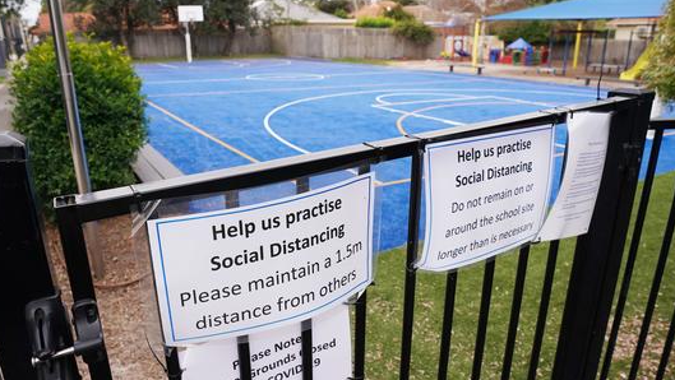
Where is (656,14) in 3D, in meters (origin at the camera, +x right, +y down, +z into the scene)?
(12.30, -6.77, 19.40)

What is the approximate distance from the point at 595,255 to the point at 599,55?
32741mm

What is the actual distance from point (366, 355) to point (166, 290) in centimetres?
249

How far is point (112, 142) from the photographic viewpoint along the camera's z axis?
484 centimetres

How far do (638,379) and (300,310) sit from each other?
2.89 metres

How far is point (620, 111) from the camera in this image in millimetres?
1593

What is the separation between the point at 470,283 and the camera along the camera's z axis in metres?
4.20

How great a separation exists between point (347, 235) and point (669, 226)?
56.2 inches

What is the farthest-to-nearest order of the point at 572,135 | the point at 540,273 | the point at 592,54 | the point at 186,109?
the point at 592,54
the point at 186,109
the point at 540,273
the point at 572,135

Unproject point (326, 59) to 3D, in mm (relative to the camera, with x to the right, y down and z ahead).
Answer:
(-806, -9166, 35298)

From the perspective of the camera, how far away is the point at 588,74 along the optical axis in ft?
78.9

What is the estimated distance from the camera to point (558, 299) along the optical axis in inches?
157

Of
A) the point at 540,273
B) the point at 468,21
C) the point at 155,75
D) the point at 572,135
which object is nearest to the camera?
the point at 572,135

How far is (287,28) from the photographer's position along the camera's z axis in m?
37.9

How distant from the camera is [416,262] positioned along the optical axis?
131cm

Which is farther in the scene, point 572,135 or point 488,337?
point 488,337

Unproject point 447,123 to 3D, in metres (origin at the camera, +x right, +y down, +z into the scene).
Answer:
(2.62, -1.60, 12.05)

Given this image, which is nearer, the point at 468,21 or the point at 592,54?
the point at 592,54

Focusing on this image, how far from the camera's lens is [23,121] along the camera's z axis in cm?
469

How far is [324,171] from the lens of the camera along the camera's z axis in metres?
1.07

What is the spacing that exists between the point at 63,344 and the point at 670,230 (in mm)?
2007

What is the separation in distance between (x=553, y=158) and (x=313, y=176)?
2.71 feet

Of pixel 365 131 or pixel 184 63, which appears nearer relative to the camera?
pixel 365 131
